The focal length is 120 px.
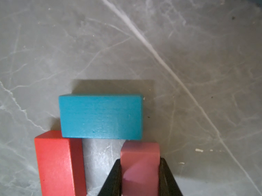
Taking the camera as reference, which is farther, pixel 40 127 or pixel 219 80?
pixel 40 127

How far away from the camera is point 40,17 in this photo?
0.10 meters

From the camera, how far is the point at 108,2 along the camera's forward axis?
87mm

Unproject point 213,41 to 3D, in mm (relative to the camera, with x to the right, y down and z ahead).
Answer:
(59, -37, 80)

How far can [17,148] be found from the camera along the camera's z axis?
11.4 centimetres

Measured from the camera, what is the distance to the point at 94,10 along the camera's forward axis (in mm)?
89

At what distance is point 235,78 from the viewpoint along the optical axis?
80mm

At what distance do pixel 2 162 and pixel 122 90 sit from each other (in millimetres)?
134

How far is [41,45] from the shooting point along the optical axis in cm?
9.8

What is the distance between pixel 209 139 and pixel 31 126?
15.2 centimetres

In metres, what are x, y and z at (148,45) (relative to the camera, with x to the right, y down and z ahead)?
(0.014, -0.036, 0.087)

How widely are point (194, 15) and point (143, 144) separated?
0.10 meters

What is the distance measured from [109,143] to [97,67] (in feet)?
0.20

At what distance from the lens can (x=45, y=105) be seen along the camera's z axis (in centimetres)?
10.5

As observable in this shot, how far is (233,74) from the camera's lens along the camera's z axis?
8.0cm
